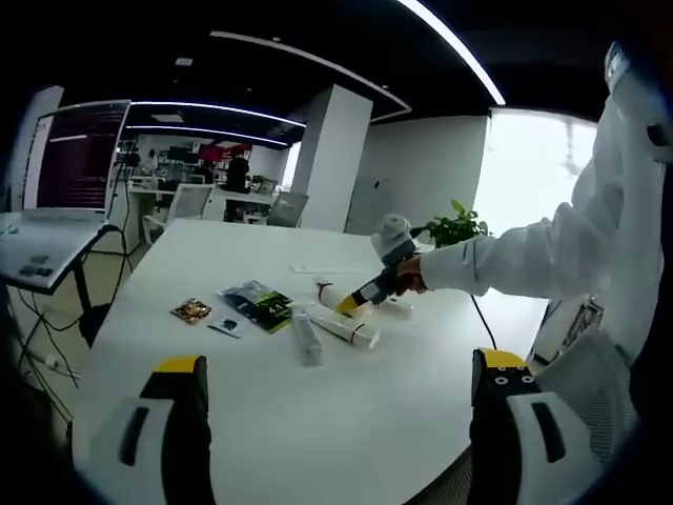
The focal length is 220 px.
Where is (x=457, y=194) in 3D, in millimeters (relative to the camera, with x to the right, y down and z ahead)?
(1522, -748, 2524)

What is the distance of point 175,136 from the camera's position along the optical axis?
3.84 metres

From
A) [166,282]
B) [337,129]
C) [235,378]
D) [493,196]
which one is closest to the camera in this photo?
[235,378]

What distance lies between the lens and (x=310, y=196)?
298.1 cm

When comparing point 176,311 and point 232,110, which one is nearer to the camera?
point 176,311

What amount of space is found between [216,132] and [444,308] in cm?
605.0

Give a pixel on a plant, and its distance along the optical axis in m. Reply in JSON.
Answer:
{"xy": [457, 223], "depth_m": 1.034}

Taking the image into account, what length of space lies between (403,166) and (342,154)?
1051mm

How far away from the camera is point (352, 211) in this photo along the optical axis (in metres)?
4.31

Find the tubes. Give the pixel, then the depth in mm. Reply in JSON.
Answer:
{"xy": [342, 326], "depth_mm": 365}

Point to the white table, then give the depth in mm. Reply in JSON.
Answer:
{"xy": [263, 421], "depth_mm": 176}

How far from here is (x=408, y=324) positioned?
0.46 m

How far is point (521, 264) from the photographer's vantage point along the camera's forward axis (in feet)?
0.73

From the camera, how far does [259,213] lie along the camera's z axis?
2.78 meters

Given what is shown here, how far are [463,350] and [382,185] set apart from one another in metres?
3.62

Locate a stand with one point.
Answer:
(81, 284)

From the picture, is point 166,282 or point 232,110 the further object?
point 232,110

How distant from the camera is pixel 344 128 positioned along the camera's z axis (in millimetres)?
2847

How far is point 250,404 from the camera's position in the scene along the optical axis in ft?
0.63

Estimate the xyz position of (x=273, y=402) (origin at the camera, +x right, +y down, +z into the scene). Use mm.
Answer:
(-79, 177, 207)

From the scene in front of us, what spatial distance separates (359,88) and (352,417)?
3620mm
